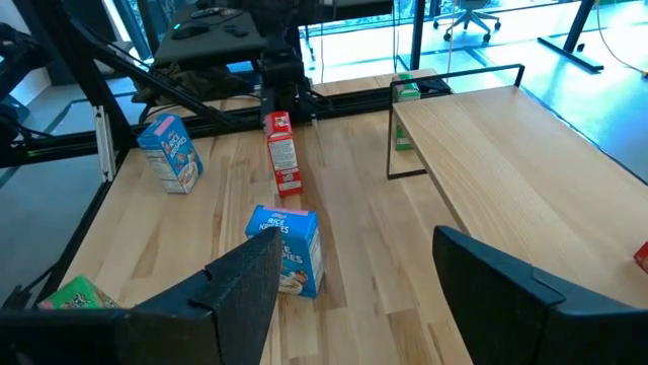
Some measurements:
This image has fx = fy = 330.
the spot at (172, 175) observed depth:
22.4 in.
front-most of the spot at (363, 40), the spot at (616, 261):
The spot at (616, 261).
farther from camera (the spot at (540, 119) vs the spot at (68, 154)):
The spot at (68, 154).
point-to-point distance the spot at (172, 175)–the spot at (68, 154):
13.5 in.
